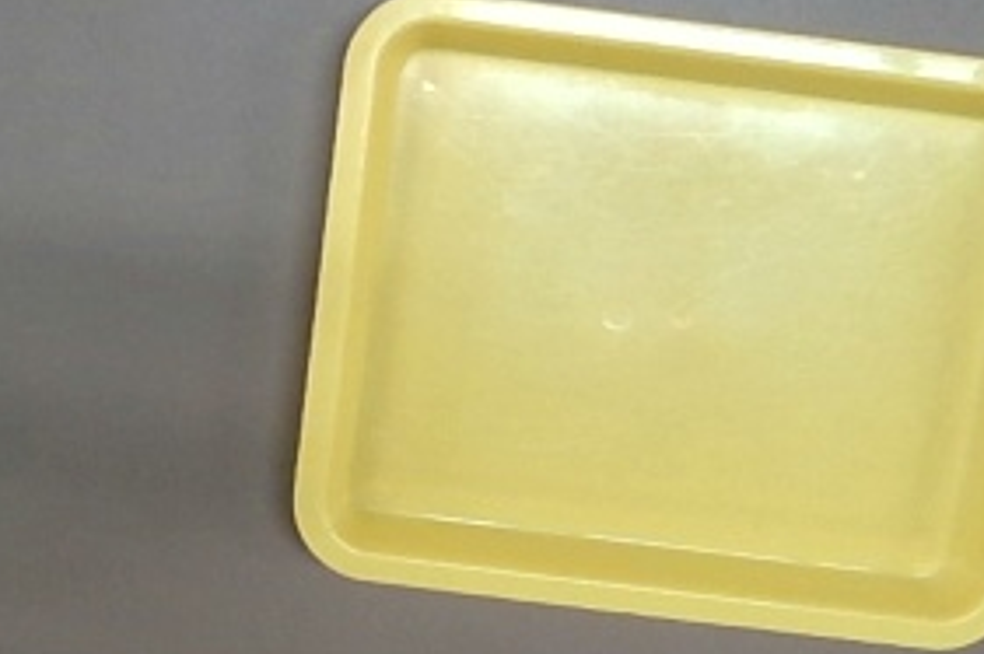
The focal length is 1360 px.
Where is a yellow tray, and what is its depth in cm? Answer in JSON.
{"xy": [705, 309], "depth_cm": 61.8}
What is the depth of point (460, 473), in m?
0.633
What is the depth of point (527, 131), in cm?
60.8
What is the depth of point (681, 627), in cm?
64.1
